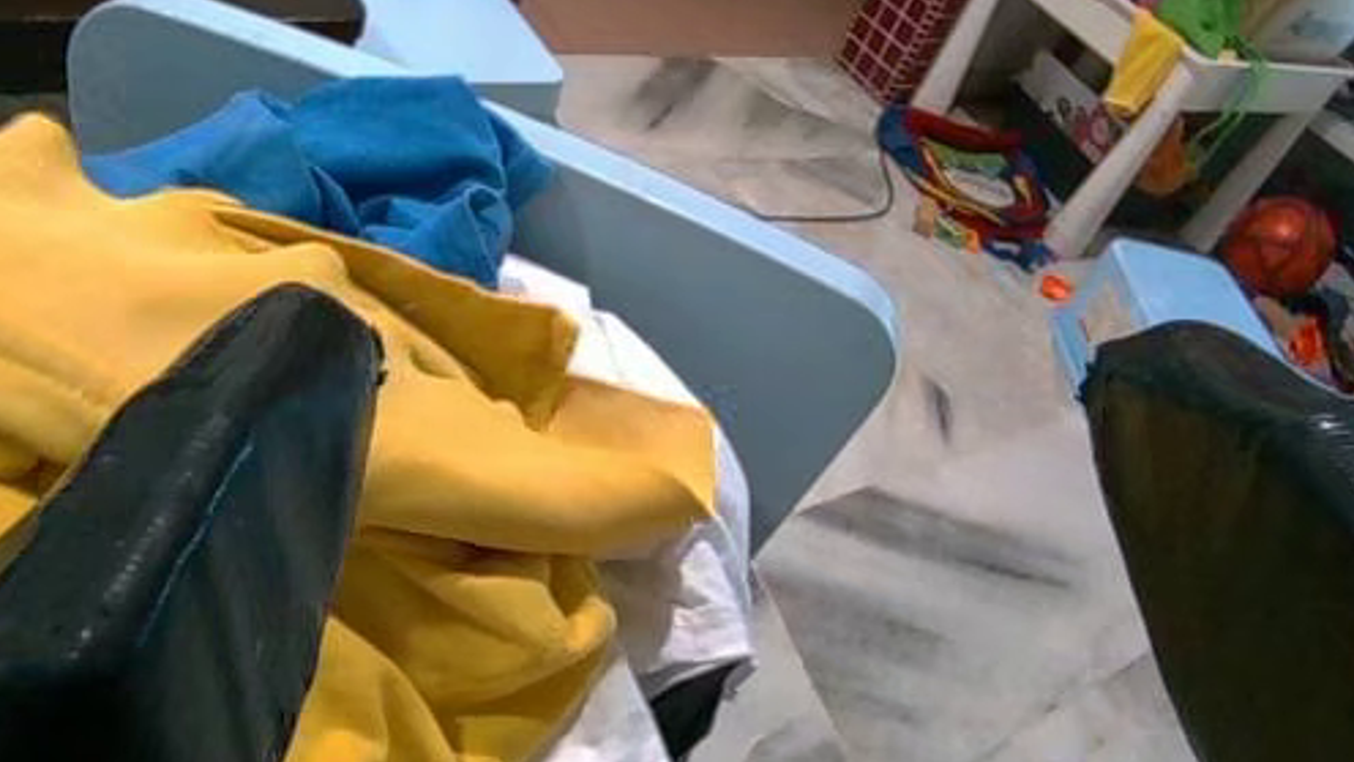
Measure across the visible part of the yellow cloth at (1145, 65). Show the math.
Physical span: about 15.0 cm
Edge pixels: (1125, 118), (1163, 21)
Apparent span = sqrt((1163 - 1125)^2 + (118 - 21)^2) = 104 px
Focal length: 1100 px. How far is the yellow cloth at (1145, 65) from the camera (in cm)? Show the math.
Distance from the camera = focal length * physical span / apparent span = 1100 * 15.0 / 104 = 158.7 cm
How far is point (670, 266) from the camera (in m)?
0.45
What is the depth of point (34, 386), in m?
0.21
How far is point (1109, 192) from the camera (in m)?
1.78
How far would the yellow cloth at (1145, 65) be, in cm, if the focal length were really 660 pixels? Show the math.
Distance from the camera = focal length * physical span / apparent span = 660 * 15.0 / 104 = 95.2 cm
